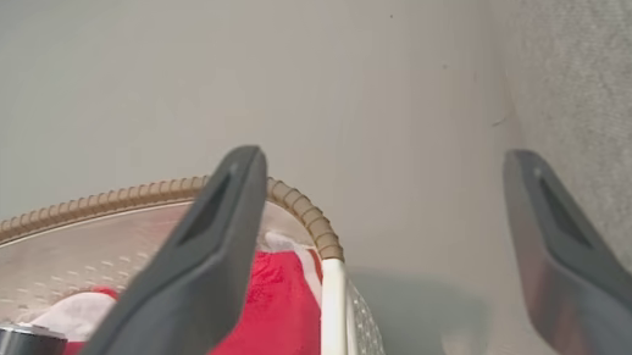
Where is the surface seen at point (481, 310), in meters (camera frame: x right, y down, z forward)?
(0.105, 0.084, 0.383)

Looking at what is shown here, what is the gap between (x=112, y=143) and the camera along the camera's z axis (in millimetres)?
584

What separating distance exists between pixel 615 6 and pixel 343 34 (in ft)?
1.416

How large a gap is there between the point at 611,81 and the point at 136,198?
270 millimetres

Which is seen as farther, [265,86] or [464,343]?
[265,86]

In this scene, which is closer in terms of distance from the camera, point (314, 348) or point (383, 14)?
point (314, 348)

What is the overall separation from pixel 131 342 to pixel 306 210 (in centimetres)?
21.0

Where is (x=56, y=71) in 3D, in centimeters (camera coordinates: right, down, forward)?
(-28.7, -11.8, 67.5)

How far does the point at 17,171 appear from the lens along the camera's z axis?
0.621m

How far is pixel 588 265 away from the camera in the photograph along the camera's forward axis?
0.081m

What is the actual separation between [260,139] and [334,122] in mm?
68

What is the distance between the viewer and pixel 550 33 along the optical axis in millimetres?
145

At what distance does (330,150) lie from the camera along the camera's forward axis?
48.1 cm

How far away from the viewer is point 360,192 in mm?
454

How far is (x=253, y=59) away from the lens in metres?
0.562

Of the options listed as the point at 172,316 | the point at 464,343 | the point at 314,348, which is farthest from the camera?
the point at 464,343

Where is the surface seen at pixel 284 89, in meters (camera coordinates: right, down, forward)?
(-0.027, -0.078, 0.529)

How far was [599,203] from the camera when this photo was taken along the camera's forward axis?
0.431 feet

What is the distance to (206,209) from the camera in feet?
0.312

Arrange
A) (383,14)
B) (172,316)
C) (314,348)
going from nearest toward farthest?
(172,316)
(314,348)
(383,14)

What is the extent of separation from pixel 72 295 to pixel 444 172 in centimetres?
26.6

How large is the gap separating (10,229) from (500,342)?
0.297 meters
